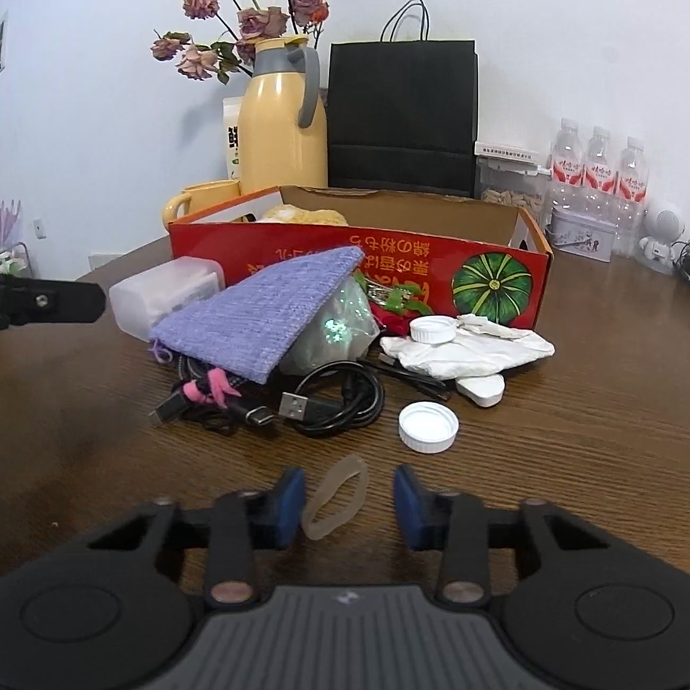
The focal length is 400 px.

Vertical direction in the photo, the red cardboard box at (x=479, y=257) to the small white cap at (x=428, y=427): down.
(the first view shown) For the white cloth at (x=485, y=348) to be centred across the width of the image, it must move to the left.
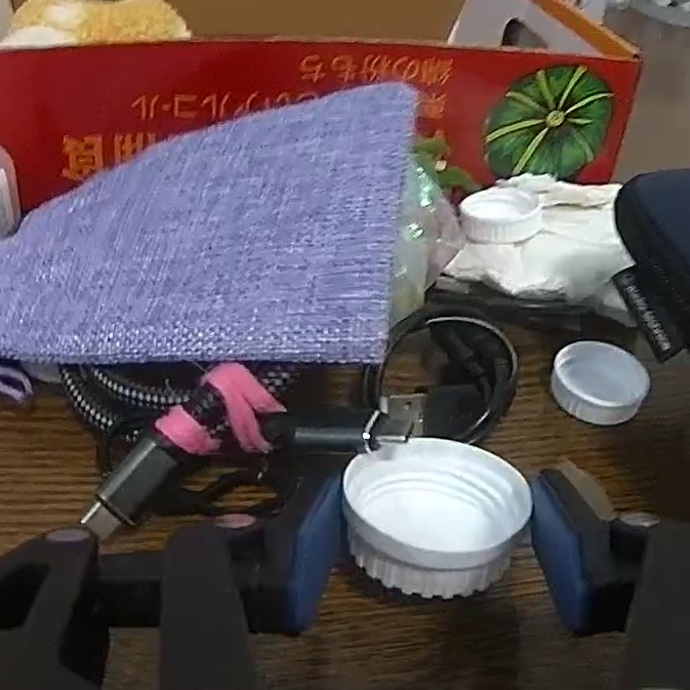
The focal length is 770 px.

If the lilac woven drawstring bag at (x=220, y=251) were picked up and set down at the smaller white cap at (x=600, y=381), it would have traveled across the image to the right.
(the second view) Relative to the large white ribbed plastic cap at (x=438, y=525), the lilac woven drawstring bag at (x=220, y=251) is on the left in the image.
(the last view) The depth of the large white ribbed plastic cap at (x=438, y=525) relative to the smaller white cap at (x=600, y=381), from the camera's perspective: closer.
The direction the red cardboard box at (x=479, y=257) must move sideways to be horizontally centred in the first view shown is left.
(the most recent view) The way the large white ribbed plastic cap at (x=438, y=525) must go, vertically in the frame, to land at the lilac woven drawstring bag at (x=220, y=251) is up.
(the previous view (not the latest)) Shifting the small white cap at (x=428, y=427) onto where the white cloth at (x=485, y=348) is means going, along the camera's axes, 4.5 centimetres right, 4.4 centimetres up and 4.3 centimetres forward.
